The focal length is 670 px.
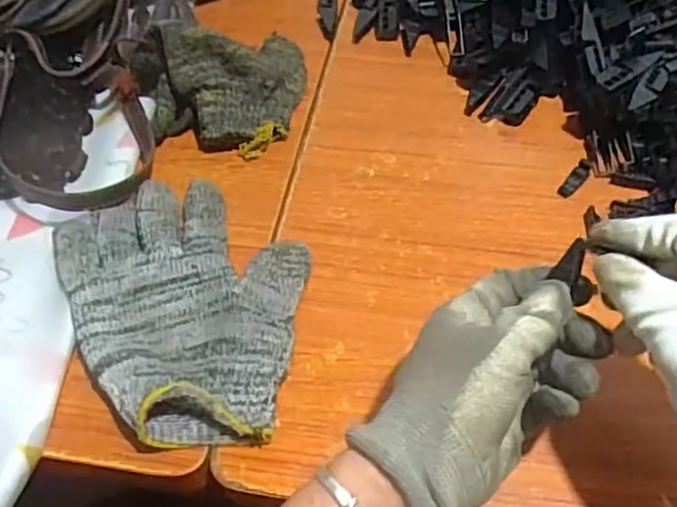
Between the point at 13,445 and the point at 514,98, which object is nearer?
the point at 13,445

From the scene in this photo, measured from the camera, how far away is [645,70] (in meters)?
0.476

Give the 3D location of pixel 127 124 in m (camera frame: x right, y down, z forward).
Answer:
(-0.162, -0.099, 0.513)

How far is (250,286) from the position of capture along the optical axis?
412mm

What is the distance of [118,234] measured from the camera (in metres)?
0.440

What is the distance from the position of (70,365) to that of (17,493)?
7.5 centimetres

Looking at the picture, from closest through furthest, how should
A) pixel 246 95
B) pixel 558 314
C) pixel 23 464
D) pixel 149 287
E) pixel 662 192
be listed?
pixel 558 314 → pixel 23 464 → pixel 149 287 → pixel 662 192 → pixel 246 95

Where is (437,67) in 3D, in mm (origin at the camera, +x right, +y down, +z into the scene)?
(84, -158, 565)

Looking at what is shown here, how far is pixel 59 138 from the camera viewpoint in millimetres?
498

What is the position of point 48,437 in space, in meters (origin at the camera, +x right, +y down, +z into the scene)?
(-0.162, 0.103, 0.374)

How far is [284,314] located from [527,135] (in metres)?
0.241

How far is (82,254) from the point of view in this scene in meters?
0.423

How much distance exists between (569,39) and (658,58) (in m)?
0.066

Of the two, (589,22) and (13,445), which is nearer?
(13,445)

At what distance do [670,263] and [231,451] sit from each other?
0.798ft

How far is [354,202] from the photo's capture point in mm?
475

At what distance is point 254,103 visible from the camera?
513 millimetres

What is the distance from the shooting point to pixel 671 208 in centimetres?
45.7

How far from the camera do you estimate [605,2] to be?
51.8 centimetres

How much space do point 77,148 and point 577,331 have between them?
37.5 cm

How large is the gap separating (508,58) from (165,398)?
369 millimetres

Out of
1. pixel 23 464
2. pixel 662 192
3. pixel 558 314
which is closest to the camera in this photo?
pixel 558 314

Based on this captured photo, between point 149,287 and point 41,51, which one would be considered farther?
point 41,51
